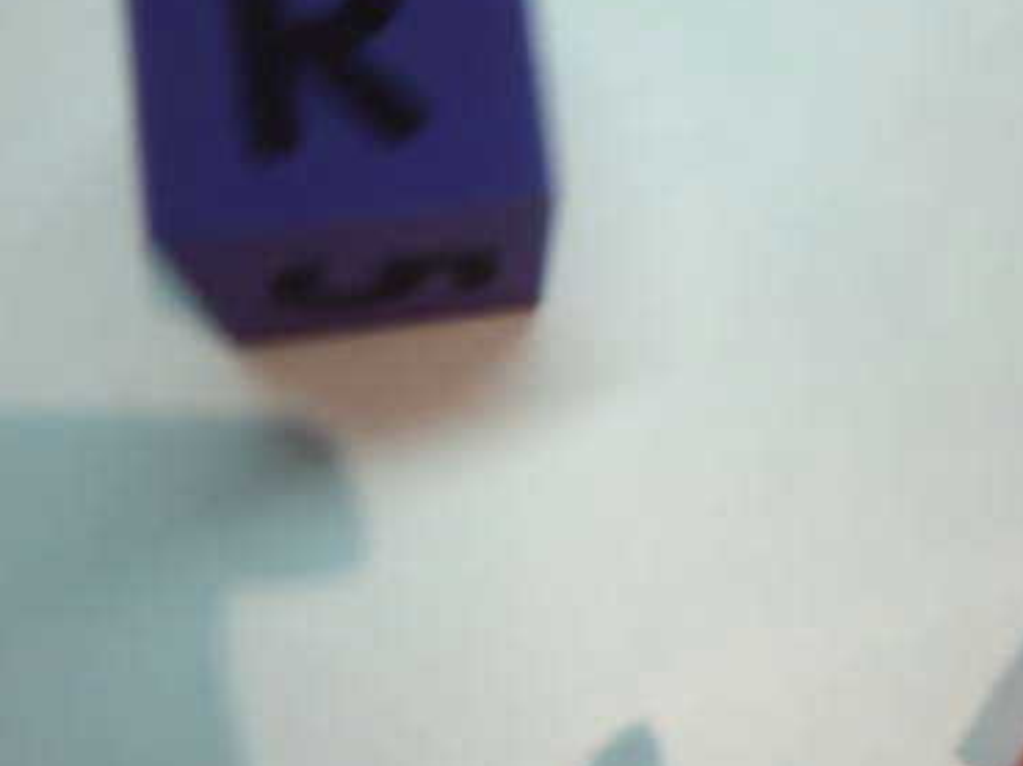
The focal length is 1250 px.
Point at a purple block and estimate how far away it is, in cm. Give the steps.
Location: (335, 64)
Edge pixels: (139, 101), (533, 64)
Size in the image = sqrt((533 - 139)^2 + (101 - 64)^2) = 396 px
Physical size: about 4.7 cm
Distance from the camera = focal length * physical size / size in the image = 1250 * 4.7 / 396 = 14.8 cm
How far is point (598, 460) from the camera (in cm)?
20.4
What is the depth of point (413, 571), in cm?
19.8
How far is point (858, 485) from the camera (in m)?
0.209
